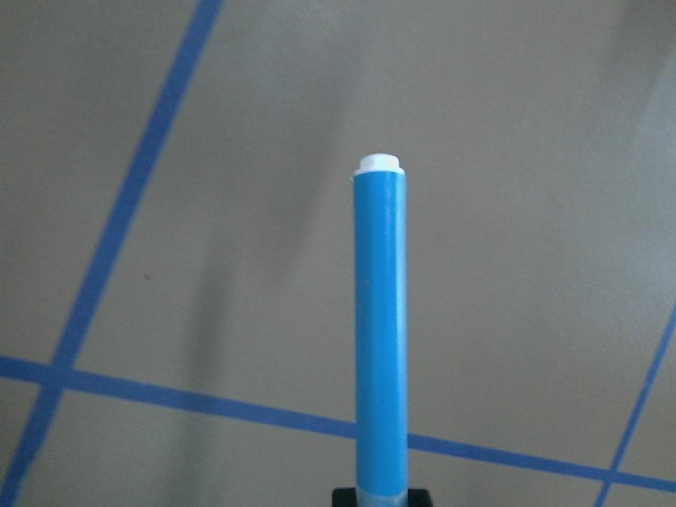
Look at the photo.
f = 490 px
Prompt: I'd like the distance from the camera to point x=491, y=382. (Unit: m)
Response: Along the camera's viewing axis, point x=491, y=382 is 0.323 m out.

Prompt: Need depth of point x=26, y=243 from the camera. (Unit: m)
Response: The z-distance from the camera to point x=26, y=243 is 0.215 m.

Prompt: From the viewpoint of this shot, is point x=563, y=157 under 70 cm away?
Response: yes

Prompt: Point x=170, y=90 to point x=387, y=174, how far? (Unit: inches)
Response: The segment joining point x=170, y=90 and point x=387, y=174 has a length of 5.6 in.

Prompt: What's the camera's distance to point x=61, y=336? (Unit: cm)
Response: Point x=61, y=336 lies at roughly 22.5 cm from the camera.

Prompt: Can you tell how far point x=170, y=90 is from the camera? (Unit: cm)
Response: The z-distance from the camera to point x=170, y=90 is 22.7 cm.

